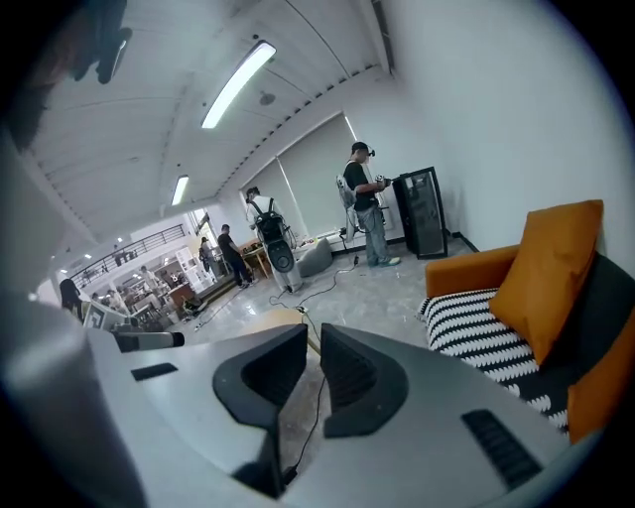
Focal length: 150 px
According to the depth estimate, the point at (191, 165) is 6.9 feet from the camera.
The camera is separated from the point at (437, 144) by 4.7 feet.
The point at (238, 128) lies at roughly 6.3 feet from the camera.
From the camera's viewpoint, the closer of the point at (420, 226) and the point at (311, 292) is the point at (420, 226).
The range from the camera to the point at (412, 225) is 5.3 feet.
